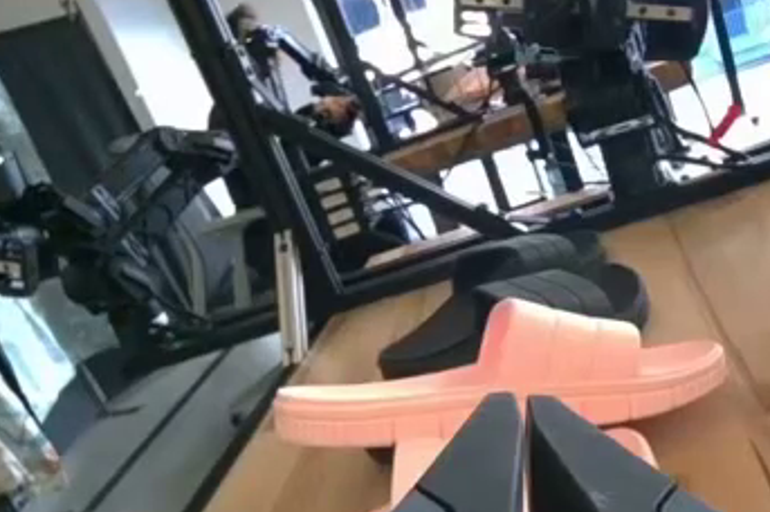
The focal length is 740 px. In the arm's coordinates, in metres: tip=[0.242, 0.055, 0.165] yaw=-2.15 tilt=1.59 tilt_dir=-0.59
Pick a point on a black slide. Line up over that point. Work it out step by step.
Black slide: at (602, 293)
Spot straight below the gripper: below the picture
Error right in the picture ≈ 0.038 m
Error up in the picture ≈ 0.393 m
Picture right, in the arm's axes = (cos(yaw), sin(yaw)) = (cos(-2.15), sin(-2.15)) = (-0.547, -0.837)
Picture up, in the arm's axes = (-sin(yaw), cos(yaw)) = (0.837, -0.547)
Move = error right · picture right + error up · picture up = 0.038 · (-0.547, -0.837) + 0.393 · (0.837, -0.547) = (0.308, -0.247) m
Goal = tip + move = (0.242, 0.055) + (0.308, -0.247) = (0.550, -0.192) m
Length of the move = √(0.308² + (-0.247)²) = 0.395 m
Lined up before moving (within 0.02 m)? 0.395 ≥ 0.02, so no
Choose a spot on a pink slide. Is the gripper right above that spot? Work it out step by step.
Pink slide: at (564, 355)
Spot straight below the gripper: below the picture
Error right in the picture ≈ 0.002 m
Error up in the picture ≈ 0.253 m
Picture right, in the arm's axes = (cos(yaw), sin(yaw)) = (cos(-2.15), sin(-2.15)) = (-0.547, -0.837)
Picture up, in the arm's axes = (-sin(yaw), cos(yaw)) = (0.837, -0.547)
Move = error right · picture right + error up · picture up = 0.002 · (-0.547, -0.837) + 0.253 · (0.837, -0.547) = (0.211, -0.140) m
Goal = tip + move = (0.242, 0.055) + (0.211, -0.140) = (0.453, -0.085) m
Length of the move = √(0.211² + (-0.140)²) = 0.253 m
Lined up (within 0.02 m)? 0.253 ≥ 0.02, so no
